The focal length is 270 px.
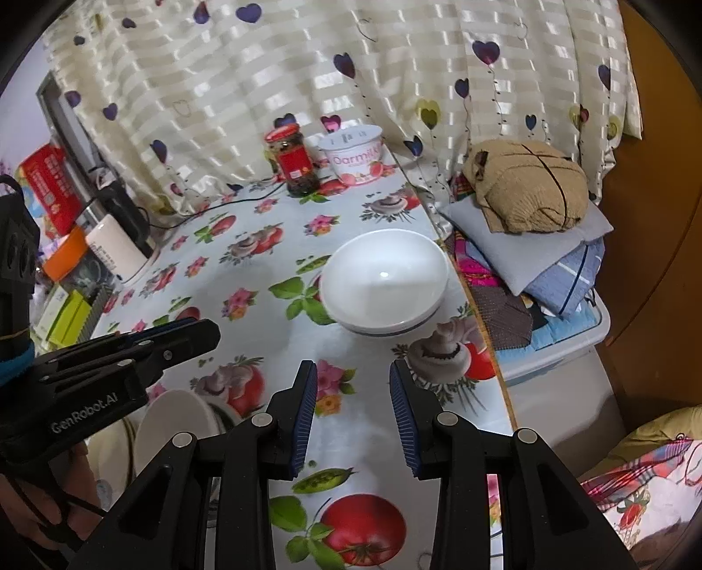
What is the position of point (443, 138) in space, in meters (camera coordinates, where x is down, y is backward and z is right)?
(-0.363, -0.508, 0.211)

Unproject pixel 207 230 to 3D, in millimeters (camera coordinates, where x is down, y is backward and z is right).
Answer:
(-151, -527, -318)

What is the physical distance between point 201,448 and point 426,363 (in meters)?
0.201

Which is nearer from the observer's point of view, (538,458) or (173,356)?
(538,458)

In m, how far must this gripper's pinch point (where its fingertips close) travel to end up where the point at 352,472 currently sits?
0.119

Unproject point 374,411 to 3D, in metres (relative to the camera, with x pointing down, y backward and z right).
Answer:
(0.096, -0.215, 0.020)

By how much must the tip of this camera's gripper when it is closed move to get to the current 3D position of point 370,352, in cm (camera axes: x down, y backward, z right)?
(1.5, -12.1, 1.7)

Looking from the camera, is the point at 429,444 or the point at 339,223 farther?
the point at 339,223

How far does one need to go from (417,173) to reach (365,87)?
0.756 feet

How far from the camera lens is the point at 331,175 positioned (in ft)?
1.688

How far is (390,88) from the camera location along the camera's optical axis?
0.380 metres

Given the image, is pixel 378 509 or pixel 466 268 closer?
pixel 378 509

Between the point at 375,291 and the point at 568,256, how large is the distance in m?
0.477

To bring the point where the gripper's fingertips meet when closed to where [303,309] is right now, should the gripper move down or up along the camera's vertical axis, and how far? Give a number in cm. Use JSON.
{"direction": "up", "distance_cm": 2.3}

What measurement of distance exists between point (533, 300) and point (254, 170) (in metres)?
0.727

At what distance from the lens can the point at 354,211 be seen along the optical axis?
0.404 metres

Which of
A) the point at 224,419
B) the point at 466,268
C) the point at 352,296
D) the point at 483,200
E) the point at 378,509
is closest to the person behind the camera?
the point at 378,509

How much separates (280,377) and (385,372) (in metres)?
0.106

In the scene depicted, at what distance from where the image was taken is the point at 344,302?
0.795ft

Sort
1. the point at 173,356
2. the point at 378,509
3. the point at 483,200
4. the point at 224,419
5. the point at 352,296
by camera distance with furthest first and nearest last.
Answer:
the point at 483,200 → the point at 352,296 → the point at 224,419 → the point at 378,509 → the point at 173,356

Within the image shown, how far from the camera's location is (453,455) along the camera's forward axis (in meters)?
0.059

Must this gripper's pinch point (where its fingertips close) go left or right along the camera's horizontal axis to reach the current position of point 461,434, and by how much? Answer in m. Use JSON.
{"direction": "right", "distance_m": 0.031}

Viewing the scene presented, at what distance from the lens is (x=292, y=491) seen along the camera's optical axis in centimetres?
18.4

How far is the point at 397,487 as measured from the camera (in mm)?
170

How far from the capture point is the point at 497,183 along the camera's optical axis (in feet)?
1.436

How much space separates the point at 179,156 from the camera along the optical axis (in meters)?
0.456

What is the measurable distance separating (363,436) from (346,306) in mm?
115
